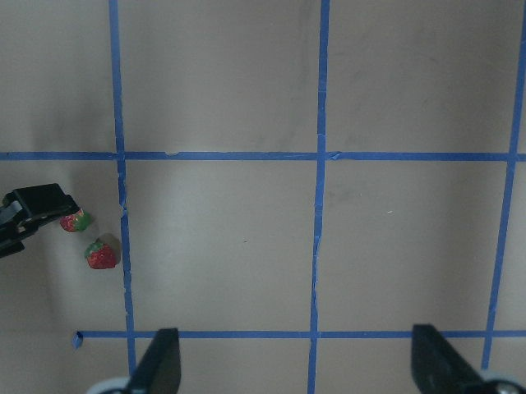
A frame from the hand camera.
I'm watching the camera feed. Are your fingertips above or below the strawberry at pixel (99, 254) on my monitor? The fingertips appear below the strawberry at pixel (99, 254) in the image.
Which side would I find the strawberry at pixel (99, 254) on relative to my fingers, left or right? Easy: left.
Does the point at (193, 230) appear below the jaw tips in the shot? No.
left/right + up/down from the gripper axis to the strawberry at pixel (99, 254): It's 21.3 cm left and 4.1 cm down in the gripper's frame.
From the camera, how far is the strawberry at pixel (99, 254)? It's 45.9 cm away.
